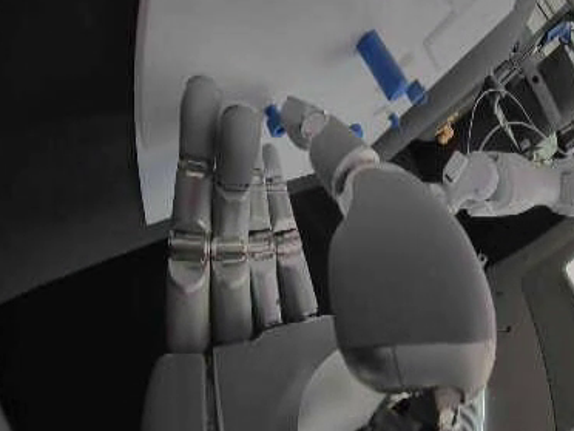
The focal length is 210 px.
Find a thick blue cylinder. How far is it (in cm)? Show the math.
Location: (371, 48)
Opposite edges: (364, 36), (400, 95)
Size in the image = √((400 − 364)² + (95 − 36)²) = 69 px
True size ≈ 4.0 cm
Distance = focal length × true size ÷ size in the image = 210 × 4.0 ÷ 69 = 12.2 cm
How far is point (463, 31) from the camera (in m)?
0.187
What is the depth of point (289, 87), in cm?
13.1
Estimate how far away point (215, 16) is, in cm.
6.4
